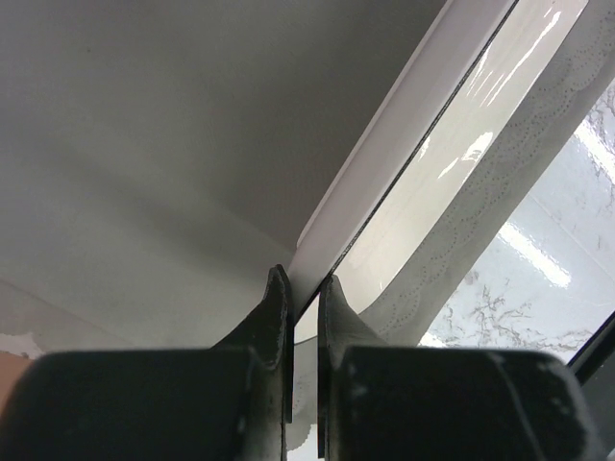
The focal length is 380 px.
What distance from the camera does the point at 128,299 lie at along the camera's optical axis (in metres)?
0.236

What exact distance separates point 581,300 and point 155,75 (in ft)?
1.299

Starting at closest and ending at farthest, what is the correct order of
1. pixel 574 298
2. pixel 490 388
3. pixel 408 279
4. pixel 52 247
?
pixel 490 388, pixel 52 247, pixel 408 279, pixel 574 298

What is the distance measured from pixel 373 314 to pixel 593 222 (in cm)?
21.2

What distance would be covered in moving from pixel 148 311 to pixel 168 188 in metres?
0.082

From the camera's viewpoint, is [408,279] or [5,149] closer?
[5,149]

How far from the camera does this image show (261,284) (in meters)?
0.253

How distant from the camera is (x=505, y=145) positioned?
265 millimetres

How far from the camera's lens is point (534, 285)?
1.076ft

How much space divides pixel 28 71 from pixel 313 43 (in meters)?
0.148

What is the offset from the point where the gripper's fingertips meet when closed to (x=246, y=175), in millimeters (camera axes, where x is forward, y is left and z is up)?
(80, 39, 53)

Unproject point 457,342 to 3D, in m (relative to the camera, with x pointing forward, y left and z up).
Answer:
(0.327, -0.126, -0.096)

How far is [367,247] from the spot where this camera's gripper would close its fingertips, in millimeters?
59

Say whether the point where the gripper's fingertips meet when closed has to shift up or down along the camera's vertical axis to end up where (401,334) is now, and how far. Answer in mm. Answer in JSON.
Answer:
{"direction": "down", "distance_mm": 62}

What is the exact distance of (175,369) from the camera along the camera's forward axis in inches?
1.27

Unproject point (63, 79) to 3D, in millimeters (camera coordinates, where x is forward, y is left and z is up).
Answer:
(191, 128, 78)

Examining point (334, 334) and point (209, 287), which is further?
point (209, 287)

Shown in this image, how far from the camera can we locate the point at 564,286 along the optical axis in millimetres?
337

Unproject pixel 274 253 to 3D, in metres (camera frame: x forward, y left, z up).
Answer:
(0.249, 0.025, -0.014)

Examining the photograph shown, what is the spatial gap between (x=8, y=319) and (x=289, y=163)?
19.6 cm

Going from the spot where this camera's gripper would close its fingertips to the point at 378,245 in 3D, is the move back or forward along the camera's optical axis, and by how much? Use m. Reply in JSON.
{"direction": "forward", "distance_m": 0.053}

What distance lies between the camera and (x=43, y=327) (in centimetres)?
23.3

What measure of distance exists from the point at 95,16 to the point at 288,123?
0.111 metres

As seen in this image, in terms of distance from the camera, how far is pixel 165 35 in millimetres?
196

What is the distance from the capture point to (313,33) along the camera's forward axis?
213 mm

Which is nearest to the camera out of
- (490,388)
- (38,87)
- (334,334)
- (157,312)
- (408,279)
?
(490,388)
